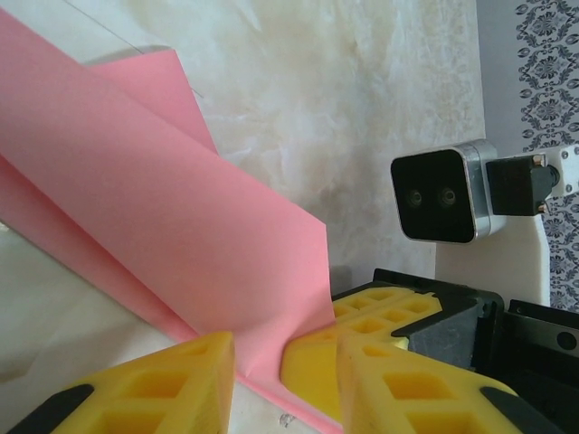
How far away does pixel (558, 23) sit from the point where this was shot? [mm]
In camera coordinates, pixel (558, 23) has a depth of 496 millimetres.
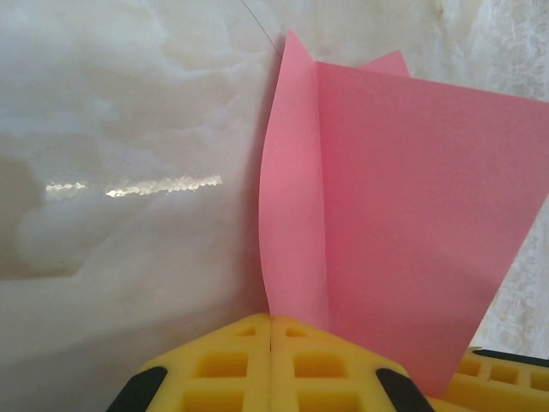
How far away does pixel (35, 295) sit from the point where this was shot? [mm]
In camera coordinates, pixel (35, 295) has a depth of 65 millimetres.
